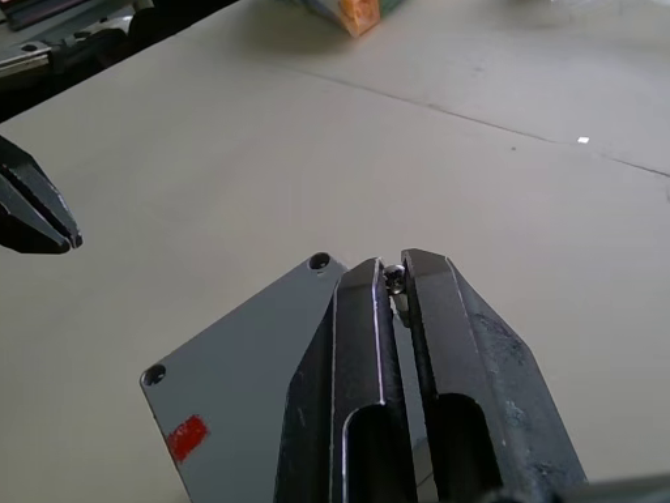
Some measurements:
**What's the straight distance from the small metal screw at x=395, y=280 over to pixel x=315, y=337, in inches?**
Looks like 0.9 inches.

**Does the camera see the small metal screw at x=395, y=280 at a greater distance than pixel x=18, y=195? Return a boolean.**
False

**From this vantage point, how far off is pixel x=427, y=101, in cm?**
Depth: 34.1 centimeters.

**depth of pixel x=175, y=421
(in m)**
Pixel x=175, y=421 sits about 0.139 meters away.

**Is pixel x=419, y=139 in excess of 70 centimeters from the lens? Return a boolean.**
False

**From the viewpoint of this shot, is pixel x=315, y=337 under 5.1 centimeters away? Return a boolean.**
False

